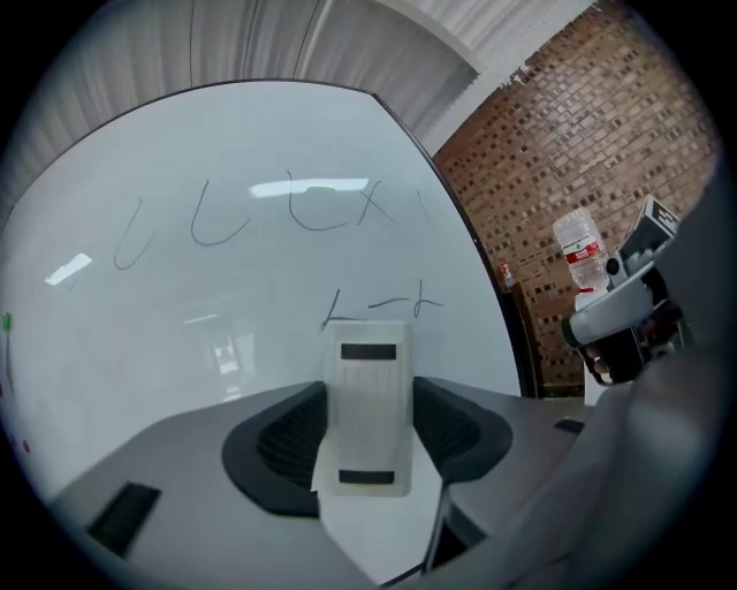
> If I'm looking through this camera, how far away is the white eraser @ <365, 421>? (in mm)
~97 millimetres
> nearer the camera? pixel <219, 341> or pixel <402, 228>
Pixel <219, 341>
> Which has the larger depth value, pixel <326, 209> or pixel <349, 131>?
Pixel <349, 131>
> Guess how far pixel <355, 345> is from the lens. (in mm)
~108 millimetres
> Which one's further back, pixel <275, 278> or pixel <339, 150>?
Pixel <339, 150>
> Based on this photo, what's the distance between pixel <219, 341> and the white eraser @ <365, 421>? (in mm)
~115 millimetres
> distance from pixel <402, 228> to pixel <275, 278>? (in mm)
~141 millimetres
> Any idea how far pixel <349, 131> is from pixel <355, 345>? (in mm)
~304 millimetres
